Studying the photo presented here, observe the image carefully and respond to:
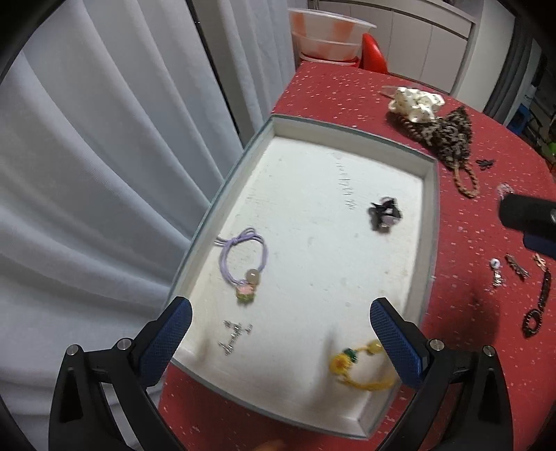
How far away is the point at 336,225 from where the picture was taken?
0.672 ft

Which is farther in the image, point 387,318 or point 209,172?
point 209,172

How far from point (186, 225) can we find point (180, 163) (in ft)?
0.444

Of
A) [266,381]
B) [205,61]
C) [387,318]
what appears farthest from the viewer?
[205,61]

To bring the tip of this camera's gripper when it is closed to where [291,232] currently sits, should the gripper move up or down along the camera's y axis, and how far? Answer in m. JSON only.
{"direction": "up", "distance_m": 0.039}

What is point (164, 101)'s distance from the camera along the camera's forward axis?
252 millimetres

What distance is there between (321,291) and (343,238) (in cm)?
5.5

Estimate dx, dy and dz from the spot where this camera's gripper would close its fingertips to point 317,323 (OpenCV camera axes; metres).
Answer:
(0.034, 0.040, 0.043)

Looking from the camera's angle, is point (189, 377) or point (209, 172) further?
point (209, 172)

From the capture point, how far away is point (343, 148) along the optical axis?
0.780 feet

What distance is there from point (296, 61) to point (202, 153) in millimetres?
910

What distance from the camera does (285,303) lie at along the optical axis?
7.25 inches

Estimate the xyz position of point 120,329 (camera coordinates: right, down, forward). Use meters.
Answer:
(-0.338, 0.195, 0.331)

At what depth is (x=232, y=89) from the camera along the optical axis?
1.564 feet

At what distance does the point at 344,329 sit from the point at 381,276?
0.194 feet

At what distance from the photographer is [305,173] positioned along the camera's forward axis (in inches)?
9.14

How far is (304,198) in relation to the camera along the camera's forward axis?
8.67 inches

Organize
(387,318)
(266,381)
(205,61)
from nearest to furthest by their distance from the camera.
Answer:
(387,318), (266,381), (205,61)

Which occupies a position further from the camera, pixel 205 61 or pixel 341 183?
pixel 205 61

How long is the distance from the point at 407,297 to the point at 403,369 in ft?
0.413

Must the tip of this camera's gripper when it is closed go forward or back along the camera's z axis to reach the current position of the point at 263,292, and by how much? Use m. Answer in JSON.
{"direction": "forward", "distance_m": 0.060}

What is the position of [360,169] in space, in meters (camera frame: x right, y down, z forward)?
(0.093, -0.078, 0.226)

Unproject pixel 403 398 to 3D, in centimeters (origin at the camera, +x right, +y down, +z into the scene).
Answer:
(11.8, 15.4, 13.5)

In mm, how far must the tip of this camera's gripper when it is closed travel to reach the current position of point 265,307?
62

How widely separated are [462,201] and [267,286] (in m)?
0.263

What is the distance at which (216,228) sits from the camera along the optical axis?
0.212 metres

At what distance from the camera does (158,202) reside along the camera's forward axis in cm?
33.4
